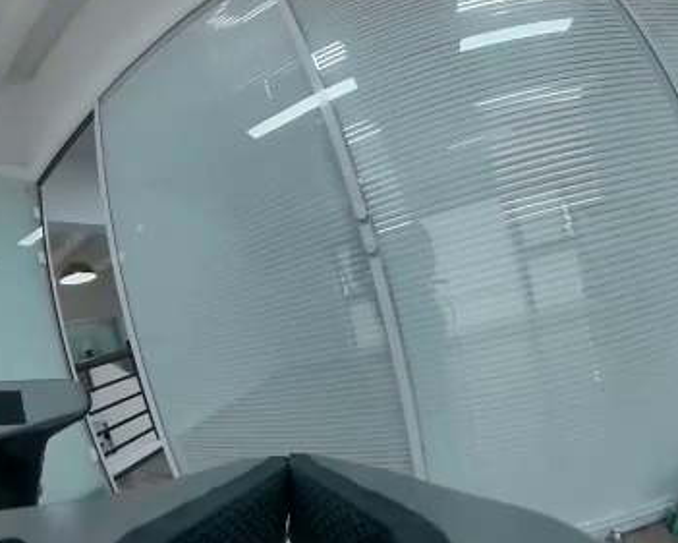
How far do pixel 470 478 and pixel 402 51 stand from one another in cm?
130.1

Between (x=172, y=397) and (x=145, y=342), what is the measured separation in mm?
272

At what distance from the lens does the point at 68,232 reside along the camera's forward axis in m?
1.722

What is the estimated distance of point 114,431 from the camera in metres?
1.675

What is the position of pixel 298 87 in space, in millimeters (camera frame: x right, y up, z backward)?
(-115, 605, -891)

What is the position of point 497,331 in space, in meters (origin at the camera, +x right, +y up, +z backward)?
(0.428, -0.150, -0.741)

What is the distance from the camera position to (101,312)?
1825 millimetres

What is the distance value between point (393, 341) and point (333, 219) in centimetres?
39.0

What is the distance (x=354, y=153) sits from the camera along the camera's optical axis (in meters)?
0.847

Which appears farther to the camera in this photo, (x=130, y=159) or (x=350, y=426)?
(x=130, y=159)

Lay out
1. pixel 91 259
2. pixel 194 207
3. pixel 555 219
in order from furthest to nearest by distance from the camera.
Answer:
pixel 91 259, pixel 194 207, pixel 555 219

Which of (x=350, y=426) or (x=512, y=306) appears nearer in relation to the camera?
(x=512, y=306)

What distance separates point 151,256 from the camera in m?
1.063

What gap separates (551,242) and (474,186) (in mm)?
248

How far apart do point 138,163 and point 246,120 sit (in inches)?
22.85

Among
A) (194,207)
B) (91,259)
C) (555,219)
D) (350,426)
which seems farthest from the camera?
(91,259)

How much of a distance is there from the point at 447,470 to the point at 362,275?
25.72 inches

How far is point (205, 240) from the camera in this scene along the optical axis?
987 millimetres

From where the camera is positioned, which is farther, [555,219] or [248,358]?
[248,358]

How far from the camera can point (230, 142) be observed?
958 mm

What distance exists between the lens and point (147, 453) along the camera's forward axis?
1.772 metres

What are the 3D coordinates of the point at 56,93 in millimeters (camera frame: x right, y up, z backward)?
(-1844, 1324, -1317)

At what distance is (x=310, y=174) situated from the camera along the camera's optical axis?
0.883 m
